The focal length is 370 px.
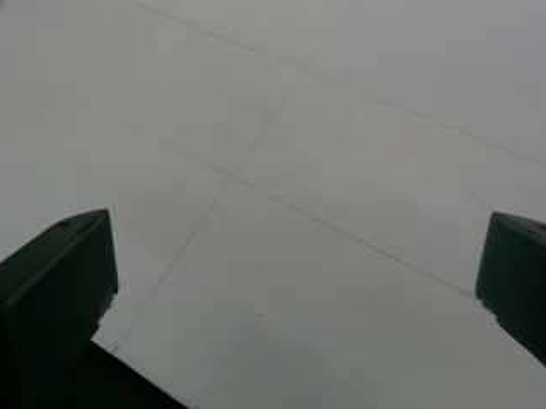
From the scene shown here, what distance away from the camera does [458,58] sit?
0.821 ft

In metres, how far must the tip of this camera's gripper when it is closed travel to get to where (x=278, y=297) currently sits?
0.084

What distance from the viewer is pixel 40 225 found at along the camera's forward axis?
0.657 feet

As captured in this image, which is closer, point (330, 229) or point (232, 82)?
point (330, 229)

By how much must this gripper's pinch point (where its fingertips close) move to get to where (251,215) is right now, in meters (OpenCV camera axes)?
(-0.017, 0.000, 0.091)

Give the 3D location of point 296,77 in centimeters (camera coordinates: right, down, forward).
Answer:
(1.5, -8.3, 24.4)

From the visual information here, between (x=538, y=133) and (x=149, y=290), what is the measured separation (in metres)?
0.241

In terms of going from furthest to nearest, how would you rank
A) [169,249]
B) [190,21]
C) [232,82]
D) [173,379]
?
[190,21] > [232,82] > [169,249] > [173,379]

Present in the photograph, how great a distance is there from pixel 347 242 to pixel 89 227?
0.465 ft

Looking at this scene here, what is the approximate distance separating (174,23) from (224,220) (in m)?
0.161

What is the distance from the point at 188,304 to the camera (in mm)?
184

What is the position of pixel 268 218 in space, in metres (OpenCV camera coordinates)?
(-0.002, 0.008, 0.203)

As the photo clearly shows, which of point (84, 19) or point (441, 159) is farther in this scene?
point (84, 19)

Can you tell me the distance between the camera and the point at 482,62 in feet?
0.818

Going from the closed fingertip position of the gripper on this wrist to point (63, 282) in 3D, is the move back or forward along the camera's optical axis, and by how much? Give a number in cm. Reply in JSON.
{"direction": "back", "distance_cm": 4.3}

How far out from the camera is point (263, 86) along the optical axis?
24.1 centimetres

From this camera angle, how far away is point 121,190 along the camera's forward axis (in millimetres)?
210

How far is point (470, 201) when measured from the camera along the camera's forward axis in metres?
0.208

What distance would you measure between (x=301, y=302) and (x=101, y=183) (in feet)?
0.432

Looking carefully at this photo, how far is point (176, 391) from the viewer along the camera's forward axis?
6.63 inches

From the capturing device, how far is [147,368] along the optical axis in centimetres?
17.2

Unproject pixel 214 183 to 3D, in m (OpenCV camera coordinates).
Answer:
(-0.034, -0.012, 0.212)

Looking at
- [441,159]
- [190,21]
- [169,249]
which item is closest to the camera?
[169,249]

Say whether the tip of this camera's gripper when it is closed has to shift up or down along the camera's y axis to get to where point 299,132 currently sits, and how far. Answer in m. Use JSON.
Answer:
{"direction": "up", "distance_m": 0.050}

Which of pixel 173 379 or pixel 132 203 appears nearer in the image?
pixel 173 379

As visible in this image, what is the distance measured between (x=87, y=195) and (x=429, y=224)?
19.1 cm

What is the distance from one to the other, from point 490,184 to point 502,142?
31mm
